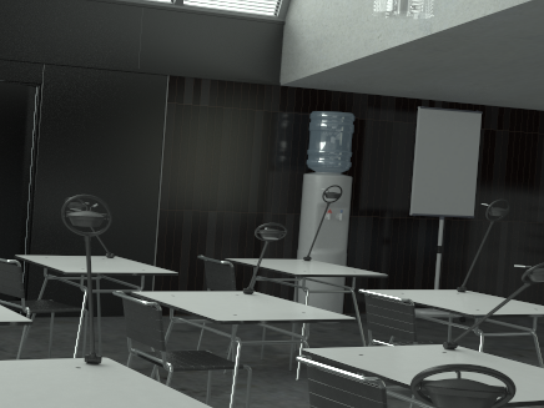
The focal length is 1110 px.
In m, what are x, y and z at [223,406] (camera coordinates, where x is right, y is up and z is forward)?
(-0.26, -1.08, 5.97)

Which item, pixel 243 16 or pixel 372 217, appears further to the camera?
pixel 372 217

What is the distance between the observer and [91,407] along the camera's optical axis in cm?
289

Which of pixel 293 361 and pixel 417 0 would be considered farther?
pixel 293 361

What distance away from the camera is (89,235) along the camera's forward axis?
3.23 metres

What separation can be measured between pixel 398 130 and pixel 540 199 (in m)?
1.88

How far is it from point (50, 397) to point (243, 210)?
648 cm

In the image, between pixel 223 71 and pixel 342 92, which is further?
pixel 342 92

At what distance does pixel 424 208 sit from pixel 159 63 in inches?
108

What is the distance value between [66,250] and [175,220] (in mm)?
969

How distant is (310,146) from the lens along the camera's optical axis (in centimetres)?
946

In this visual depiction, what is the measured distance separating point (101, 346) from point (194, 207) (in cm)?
198

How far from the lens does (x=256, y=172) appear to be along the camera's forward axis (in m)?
9.46

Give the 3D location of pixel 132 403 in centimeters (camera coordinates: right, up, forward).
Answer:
(-37, -54, 297)

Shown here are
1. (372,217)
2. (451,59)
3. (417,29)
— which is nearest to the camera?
(417,29)

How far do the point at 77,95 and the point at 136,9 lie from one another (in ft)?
2.82

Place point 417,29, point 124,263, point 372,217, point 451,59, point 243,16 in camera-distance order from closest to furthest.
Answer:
1. point 124,263
2. point 417,29
3. point 451,59
4. point 243,16
5. point 372,217

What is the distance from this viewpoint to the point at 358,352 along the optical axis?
4.07 metres

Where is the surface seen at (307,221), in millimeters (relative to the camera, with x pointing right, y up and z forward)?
(292, -145, 9385)

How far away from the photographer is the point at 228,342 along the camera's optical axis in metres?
8.05

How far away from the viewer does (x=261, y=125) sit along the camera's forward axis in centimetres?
945

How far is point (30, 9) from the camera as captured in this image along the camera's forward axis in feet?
27.3

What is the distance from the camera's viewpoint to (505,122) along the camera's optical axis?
10.9m
